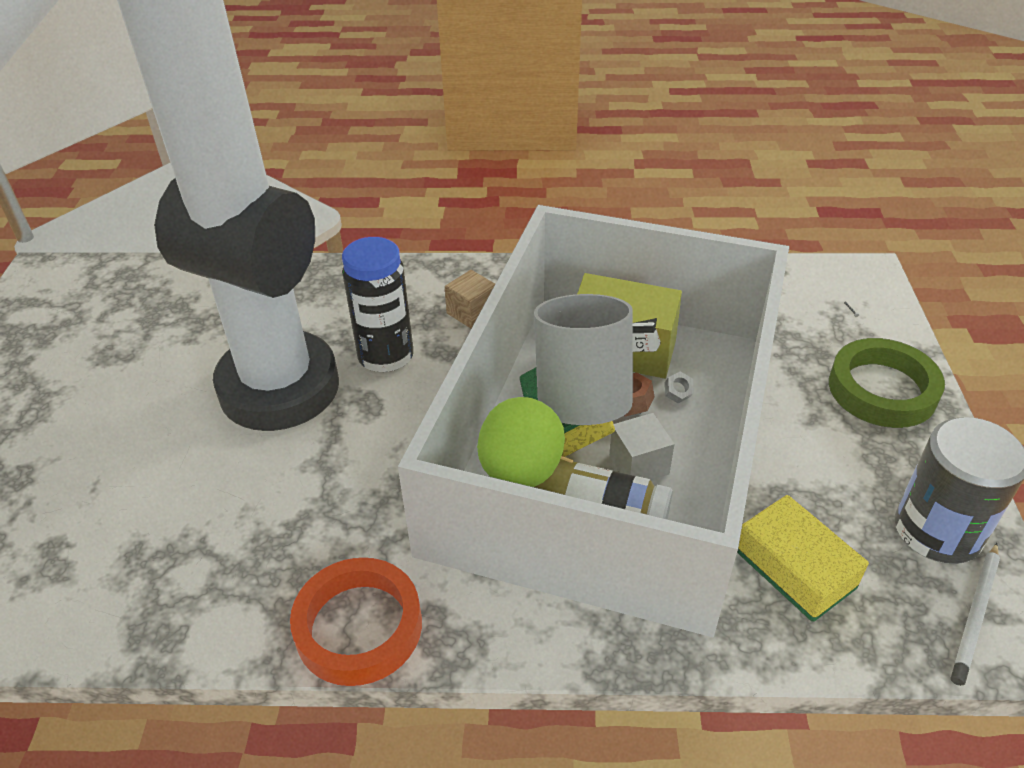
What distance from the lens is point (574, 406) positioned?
29.58 inches

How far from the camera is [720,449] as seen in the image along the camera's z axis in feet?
2.816

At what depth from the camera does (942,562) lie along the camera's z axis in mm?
761

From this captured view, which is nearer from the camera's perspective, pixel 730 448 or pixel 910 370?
pixel 730 448

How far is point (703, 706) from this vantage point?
0.698 meters

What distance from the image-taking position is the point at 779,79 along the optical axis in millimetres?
3009

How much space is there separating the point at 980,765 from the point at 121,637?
1.268 m

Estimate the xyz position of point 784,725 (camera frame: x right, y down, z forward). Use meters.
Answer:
(0.429, 0.538, 1.417)

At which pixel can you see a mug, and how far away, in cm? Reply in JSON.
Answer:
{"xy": [584, 357], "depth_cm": 73.0}

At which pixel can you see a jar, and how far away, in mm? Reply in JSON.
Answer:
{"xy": [378, 303], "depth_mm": 875}

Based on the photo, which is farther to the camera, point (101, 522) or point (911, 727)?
point (911, 727)

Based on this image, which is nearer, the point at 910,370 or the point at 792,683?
the point at 792,683

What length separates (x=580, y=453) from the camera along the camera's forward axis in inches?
33.75

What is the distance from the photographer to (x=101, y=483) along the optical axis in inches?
33.18

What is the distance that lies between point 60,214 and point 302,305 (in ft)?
5.945

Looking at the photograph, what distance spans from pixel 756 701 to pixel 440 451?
0.317m

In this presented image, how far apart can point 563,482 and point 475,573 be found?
0.111m

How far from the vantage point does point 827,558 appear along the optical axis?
72.6cm

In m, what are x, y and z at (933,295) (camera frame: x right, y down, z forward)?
(1.021, -0.214, 2.179)
